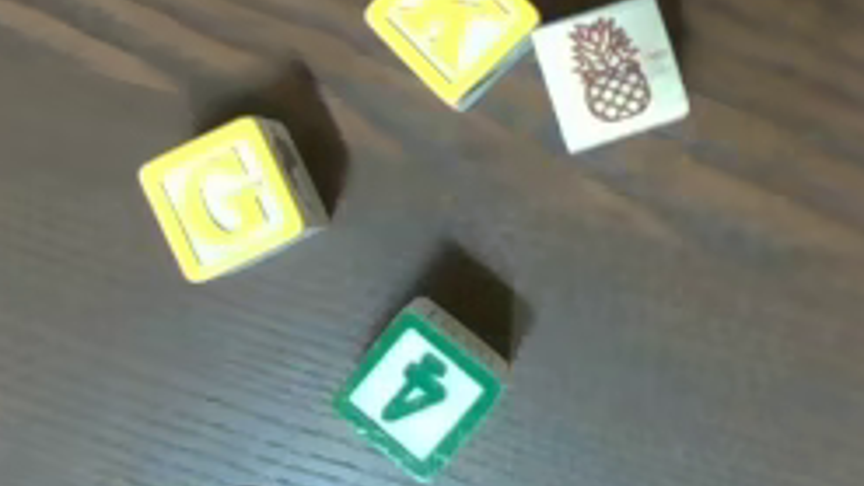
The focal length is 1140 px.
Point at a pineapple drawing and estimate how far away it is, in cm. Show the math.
Position in the image: (606, 54)
Edge pixels: (593, 21), (625, 117)
Span in the image = √((625 − 593)² + (117 − 21)²) = 101 px
Real span ≈ 2.4 cm
Distance = focal length × real span ÷ span in the image = 1140 × 2.4 ÷ 101 = 27.1 cm
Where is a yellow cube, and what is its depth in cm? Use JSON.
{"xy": [449, 15], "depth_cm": 26.4}
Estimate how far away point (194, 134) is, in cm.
29.3
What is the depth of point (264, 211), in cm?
26.3
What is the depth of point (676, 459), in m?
0.293
